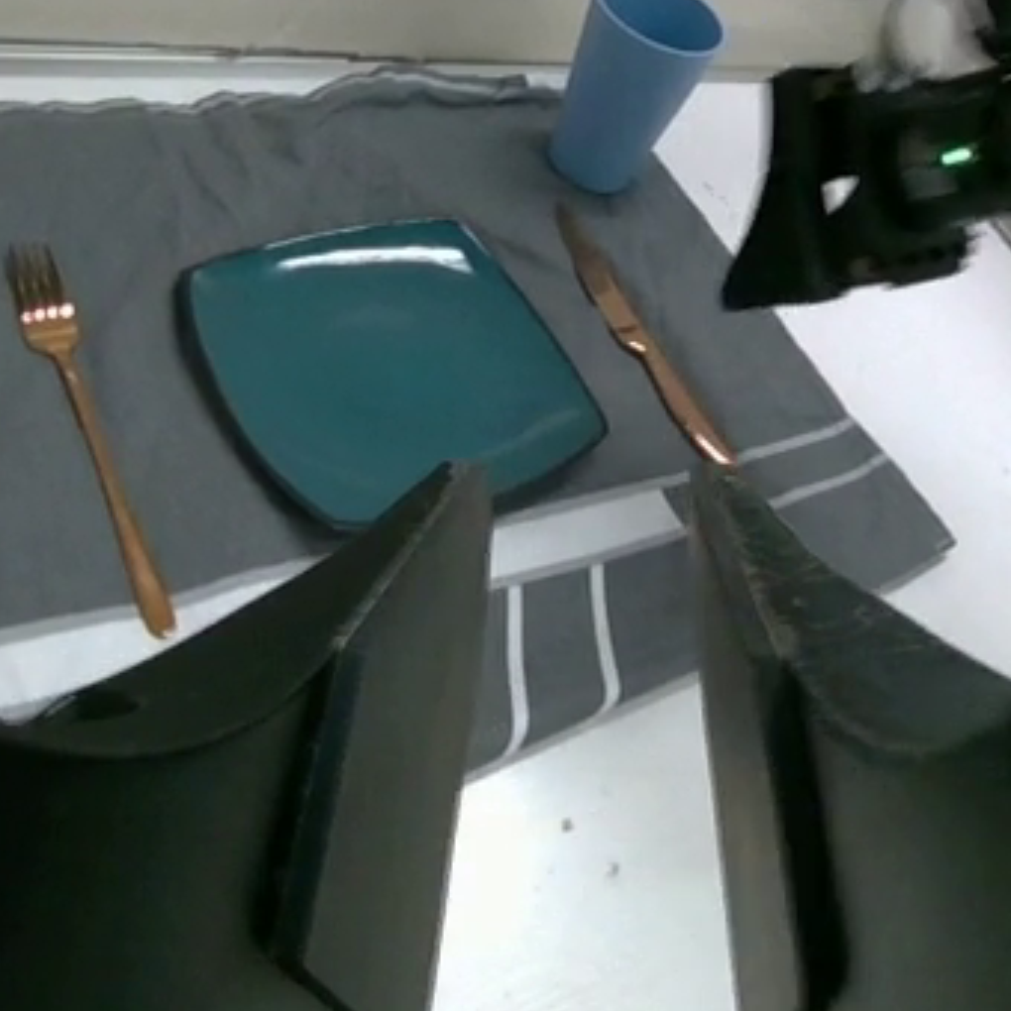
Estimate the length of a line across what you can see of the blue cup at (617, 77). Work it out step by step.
Physical size ~ 7.3 cm
Edges: (575, 49), (674, 115)
Size in pixels = sqrt((674 - 575)**2 + (115 - 49)**2) = 119 px
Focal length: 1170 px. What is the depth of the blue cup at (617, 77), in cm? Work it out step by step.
Depth = focal length * physical size / size in pixels = 1170 * 7.3 / 119 = 71.8 cm
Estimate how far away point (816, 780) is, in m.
0.064
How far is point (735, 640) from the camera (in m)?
0.105
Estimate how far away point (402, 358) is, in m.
0.597
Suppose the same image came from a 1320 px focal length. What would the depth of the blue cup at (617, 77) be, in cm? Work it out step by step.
Depth = focal length * physical size / size in pixels = 1320 * 7.3 / 119 = 81.0 cm
